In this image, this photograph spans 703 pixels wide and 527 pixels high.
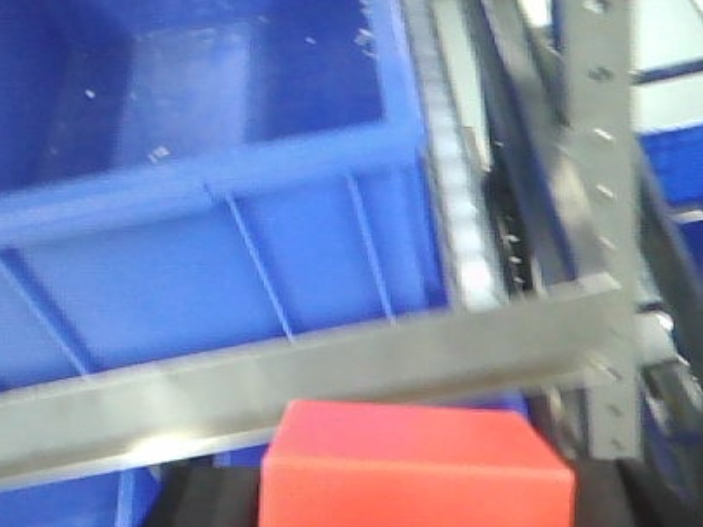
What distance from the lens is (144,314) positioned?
1.797 ft

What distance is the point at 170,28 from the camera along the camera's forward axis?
906mm

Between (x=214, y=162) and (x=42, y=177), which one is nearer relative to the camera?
(x=214, y=162)

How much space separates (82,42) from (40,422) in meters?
0.460

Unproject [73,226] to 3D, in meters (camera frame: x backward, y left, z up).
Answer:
(-0.481, 0.151, 0.020)

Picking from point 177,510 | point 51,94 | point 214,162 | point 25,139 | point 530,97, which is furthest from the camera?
point 51,94

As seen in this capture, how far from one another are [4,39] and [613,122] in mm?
517

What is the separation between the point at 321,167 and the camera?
464mm

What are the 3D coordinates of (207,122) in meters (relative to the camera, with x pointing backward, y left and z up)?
(-0.793, 0.130, 0.128)

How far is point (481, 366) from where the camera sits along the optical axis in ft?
1.895

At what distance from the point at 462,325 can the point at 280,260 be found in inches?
4.99

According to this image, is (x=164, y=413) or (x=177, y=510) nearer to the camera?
(x=177, y=510)

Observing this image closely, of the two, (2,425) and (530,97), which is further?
(530,97)

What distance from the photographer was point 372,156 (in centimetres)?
46.2

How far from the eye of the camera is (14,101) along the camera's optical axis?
2.478 ft

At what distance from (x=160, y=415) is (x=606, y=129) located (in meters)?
0.359

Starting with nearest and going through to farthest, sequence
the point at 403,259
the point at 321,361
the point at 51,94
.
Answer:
the point at 403,259 < the point at 321,361 < the point at 51,94

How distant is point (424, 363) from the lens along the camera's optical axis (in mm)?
569

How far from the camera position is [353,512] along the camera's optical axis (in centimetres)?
8.4

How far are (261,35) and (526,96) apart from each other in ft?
1.043

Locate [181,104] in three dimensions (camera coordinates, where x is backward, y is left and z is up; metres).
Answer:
(-0.824, 0.159, 0.149)

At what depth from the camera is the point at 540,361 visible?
1.932ft

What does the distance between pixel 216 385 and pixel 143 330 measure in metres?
0.059
